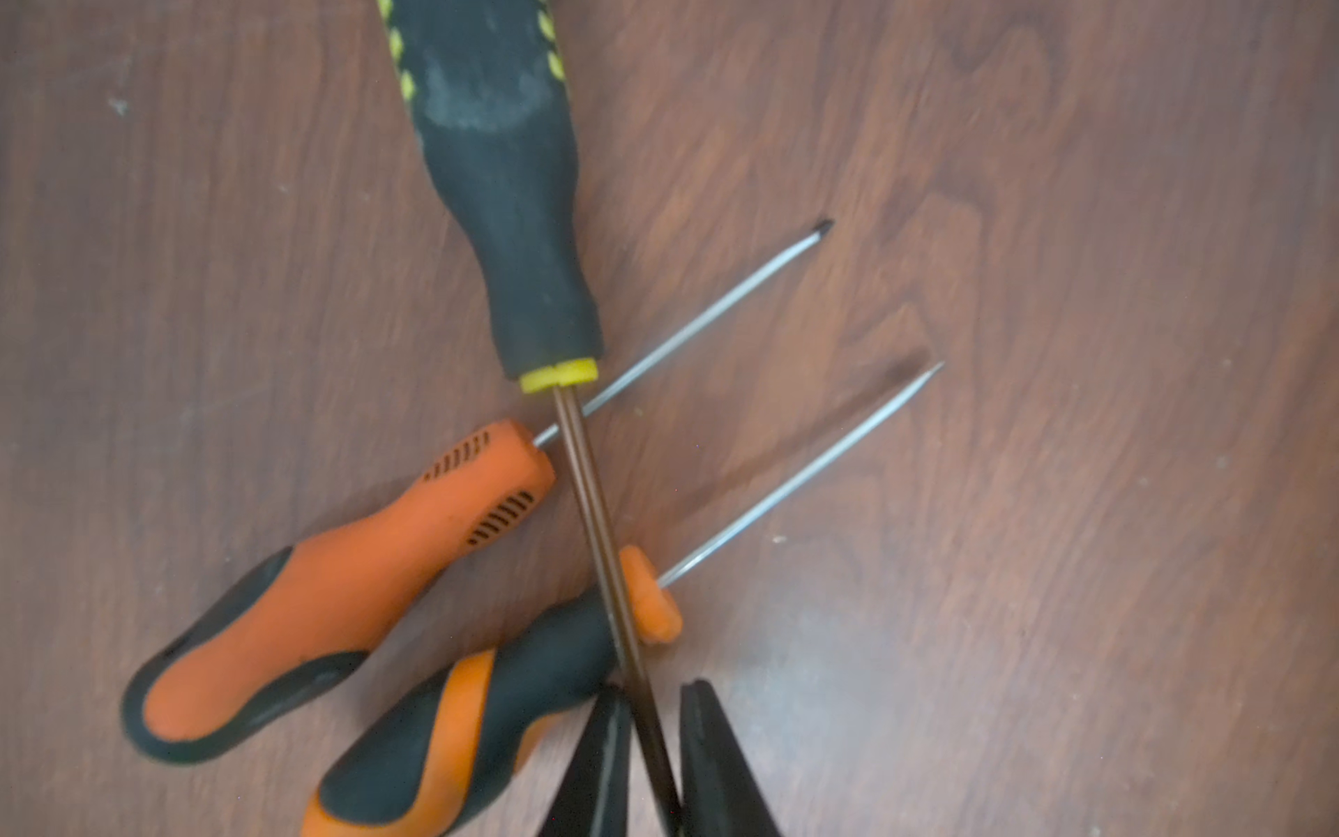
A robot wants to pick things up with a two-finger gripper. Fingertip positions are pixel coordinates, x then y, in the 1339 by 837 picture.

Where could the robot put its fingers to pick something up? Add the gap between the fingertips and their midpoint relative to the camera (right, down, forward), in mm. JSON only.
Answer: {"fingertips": [[298, 461], [459, 650]], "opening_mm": 48, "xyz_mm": [-57, 25, 95]}

